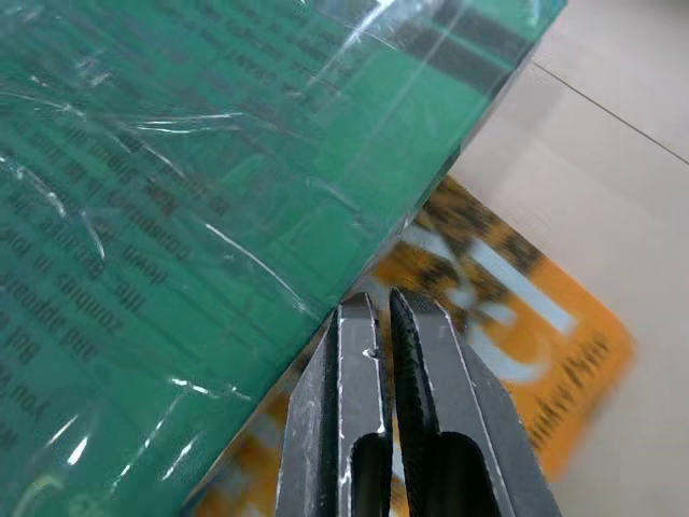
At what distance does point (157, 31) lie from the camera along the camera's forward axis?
0.114m

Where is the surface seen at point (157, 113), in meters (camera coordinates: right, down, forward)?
(-0.046, -0.036, 0.106)

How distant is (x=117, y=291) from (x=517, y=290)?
10.8cm

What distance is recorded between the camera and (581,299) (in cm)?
12.8

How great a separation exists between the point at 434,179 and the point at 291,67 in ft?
0.156

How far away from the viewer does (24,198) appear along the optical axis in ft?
0.324

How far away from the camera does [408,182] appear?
0.102 meters

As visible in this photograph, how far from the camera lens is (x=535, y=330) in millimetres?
123

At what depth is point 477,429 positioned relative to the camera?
0.061 m

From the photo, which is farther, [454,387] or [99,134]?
[99,134]

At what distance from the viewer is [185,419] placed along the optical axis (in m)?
0.084

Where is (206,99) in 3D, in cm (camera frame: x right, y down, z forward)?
(-3.4, -4.0, 10.8)

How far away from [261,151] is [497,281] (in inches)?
3.12

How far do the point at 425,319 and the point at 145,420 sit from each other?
59 millimetres

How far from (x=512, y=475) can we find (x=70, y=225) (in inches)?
3.98

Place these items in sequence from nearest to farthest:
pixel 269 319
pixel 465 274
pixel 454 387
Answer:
pixel 454 387
pixel 269 319
pixel 465 274

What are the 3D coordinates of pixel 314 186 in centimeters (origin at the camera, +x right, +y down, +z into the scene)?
(-0.6, -1.7, 10.1)

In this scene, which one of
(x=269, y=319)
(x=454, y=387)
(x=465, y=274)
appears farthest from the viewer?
(x=465, y=274)

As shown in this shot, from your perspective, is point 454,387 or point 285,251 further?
point 285,251

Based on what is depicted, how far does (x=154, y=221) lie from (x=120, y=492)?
0.056 metres

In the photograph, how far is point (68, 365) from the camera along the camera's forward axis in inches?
3.42

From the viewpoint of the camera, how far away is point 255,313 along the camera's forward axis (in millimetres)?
92
